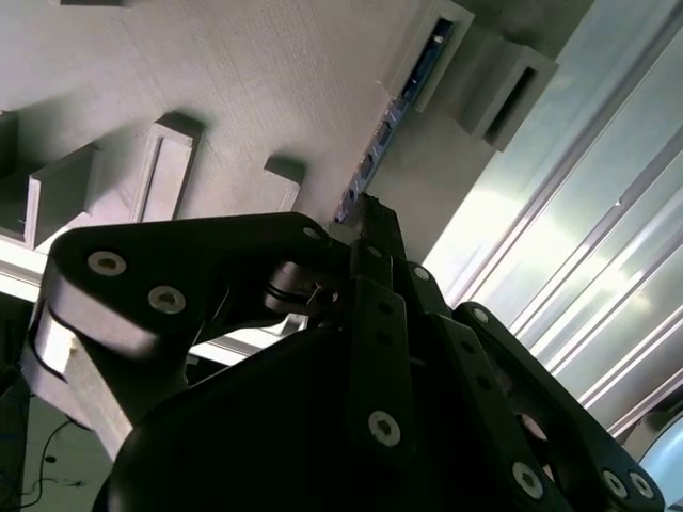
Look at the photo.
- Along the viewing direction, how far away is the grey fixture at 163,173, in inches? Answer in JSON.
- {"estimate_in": 7.1}
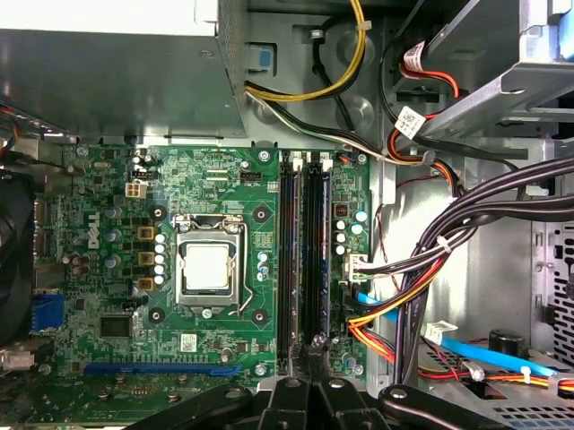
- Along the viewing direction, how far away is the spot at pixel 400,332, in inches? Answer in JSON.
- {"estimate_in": 8.6}
